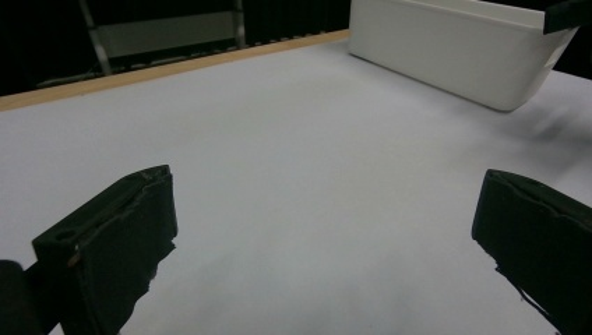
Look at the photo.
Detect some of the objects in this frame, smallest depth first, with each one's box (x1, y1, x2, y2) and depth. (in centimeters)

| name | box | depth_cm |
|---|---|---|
| white plastic bin | [349, 0, 577, 110] | 33.2 |
| metal frame chair | [78, 0, 246, 75] | 146.8 |

